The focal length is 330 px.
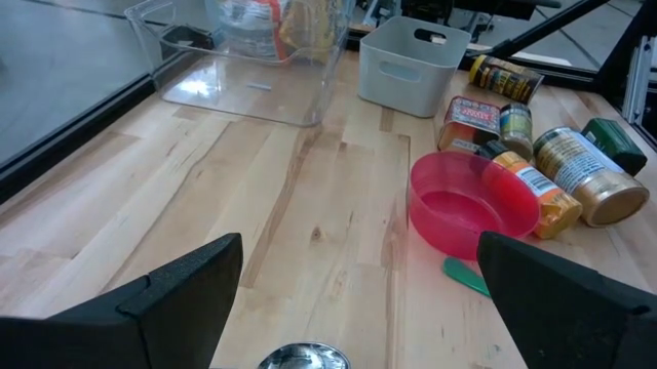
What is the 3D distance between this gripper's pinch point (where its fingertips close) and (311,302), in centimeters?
16.2

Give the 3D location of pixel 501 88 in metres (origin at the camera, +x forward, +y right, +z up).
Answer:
(0.557, 0.286, 0.167)

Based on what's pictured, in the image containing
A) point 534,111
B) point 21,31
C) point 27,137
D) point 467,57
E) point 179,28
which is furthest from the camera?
point 21,31

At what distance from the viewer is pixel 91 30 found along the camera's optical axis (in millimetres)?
2739

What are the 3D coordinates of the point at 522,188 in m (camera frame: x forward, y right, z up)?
(0.323, 0.186, 0.000)

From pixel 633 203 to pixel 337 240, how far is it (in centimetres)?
29.5

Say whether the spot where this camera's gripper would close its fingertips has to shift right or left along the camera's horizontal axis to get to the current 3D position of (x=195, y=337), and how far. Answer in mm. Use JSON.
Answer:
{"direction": "left", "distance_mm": 42}

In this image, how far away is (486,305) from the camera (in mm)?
265

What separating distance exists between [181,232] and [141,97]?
248mm

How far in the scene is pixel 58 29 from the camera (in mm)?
2679

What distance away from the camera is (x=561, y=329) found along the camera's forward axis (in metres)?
0.074

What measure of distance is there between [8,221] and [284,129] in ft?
0.916

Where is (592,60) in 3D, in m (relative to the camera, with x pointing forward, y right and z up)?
(3.196, 2.539, 1.235)

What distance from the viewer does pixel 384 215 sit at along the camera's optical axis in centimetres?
32.9

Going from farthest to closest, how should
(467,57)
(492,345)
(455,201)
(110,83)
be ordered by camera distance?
(110,83) > (467,57) > (455,201) > (492,345)

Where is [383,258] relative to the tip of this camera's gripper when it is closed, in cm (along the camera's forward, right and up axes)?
(18.1, 3.5, -4.3)

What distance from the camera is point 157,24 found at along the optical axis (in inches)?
16.19

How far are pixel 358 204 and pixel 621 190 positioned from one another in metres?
0.250

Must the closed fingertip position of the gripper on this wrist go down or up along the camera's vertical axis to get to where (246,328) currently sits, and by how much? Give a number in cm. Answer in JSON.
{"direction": "down", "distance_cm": 8.1}

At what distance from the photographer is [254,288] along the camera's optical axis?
258mm

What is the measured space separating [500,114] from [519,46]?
249 mm

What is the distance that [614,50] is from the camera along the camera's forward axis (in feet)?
1.923

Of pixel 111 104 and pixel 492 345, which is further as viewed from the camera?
pixel 111 104

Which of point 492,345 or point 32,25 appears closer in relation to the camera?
point 492,345

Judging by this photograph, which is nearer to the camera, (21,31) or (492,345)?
(492,345)

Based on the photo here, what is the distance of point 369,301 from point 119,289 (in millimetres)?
215

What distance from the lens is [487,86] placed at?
1.869 ft
